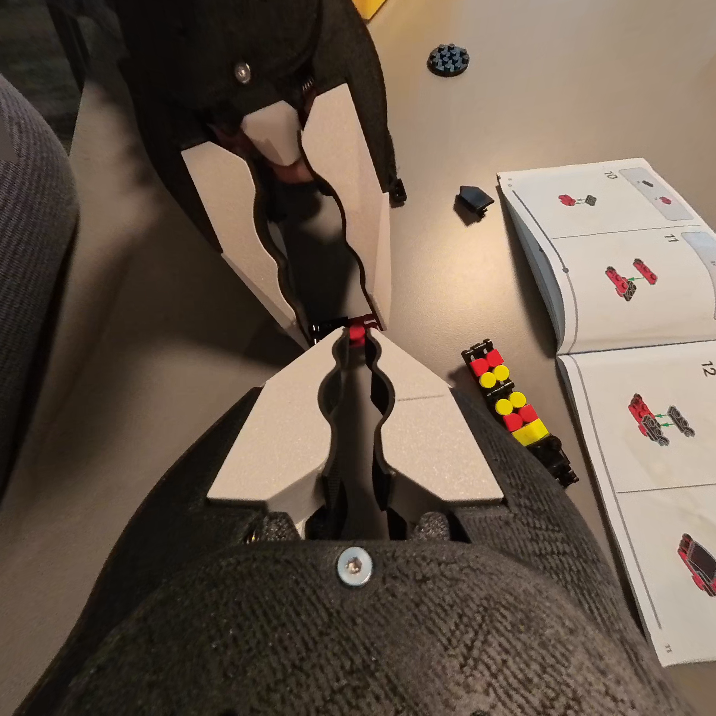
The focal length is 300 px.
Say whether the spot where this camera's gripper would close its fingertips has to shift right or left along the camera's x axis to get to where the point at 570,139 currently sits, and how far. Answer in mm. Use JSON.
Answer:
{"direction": "right", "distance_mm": 153}

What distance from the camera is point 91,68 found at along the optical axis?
0.251m

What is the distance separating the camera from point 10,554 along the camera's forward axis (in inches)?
5.64

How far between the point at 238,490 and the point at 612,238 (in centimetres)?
22.2

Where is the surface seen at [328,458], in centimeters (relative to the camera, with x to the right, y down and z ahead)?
(-0.7, 2.5, 7.3)

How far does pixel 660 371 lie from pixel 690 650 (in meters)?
0.122

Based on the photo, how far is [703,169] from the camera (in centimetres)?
20.4

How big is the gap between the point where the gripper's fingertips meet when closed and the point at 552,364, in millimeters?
110

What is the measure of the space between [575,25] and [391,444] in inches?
15.43

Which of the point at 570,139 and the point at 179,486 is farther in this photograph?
the point at 570,139

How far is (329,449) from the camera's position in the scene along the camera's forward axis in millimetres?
75

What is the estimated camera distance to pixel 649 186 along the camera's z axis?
193 millimetres

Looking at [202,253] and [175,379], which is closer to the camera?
[175,379]

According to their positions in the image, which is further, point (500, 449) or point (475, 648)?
point (500, 449)

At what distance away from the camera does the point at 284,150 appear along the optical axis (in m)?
0.145

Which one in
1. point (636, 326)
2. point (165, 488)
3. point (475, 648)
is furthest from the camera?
point (636, 326)

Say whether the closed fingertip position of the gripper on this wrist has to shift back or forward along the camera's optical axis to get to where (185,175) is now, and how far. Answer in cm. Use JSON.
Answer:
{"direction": "back", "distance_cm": 2.8}

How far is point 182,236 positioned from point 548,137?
26.5 centimetres

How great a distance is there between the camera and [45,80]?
1422mm

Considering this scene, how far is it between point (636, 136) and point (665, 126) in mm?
24

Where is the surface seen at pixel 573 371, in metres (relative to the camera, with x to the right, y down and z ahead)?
(0.115, 0.007, 0.160)

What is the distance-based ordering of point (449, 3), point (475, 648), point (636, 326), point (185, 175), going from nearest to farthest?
point (475, 648), point (185, 175), point (636, 326), point (449, 3)

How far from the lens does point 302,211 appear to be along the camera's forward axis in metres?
0.202

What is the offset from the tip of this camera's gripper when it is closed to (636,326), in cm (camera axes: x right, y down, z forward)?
(14.8, -0.3, 0.6)

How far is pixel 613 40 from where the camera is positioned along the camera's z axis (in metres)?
0.247

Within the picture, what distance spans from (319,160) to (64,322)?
7.10 inches

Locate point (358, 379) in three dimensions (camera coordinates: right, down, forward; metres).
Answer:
(0.000, 0.012, 0.166)
